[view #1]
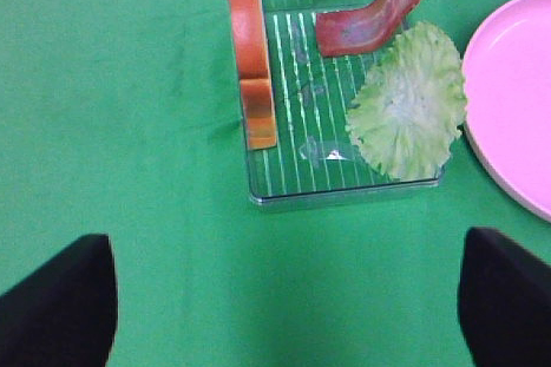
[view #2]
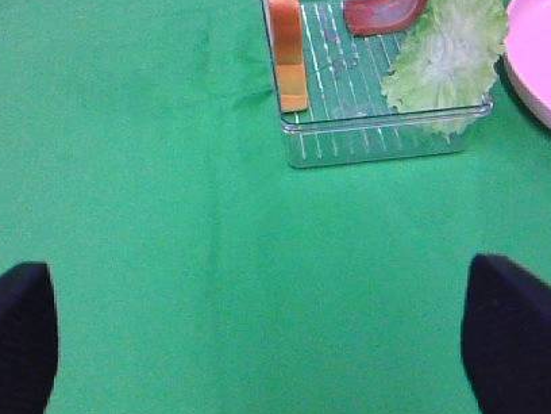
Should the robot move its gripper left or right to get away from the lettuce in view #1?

left

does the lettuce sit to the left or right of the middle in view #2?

right

